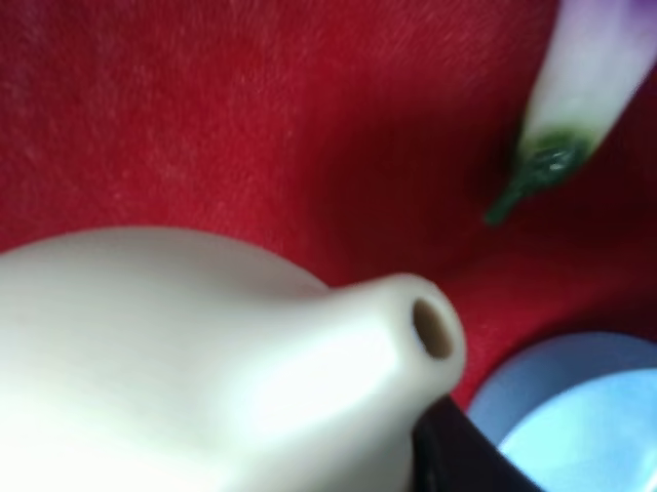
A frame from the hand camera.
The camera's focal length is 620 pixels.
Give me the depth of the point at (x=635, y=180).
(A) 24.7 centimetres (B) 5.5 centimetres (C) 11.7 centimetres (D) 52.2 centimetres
(A)
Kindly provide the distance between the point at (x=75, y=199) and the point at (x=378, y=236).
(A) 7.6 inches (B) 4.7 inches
(B)
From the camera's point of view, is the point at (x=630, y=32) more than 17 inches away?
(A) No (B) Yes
(A)
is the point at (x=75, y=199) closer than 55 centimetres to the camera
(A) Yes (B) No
(A)
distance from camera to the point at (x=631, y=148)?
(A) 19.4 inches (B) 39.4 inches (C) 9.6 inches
(C)
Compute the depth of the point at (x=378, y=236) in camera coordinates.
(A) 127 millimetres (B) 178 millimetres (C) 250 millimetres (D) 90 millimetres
(C)
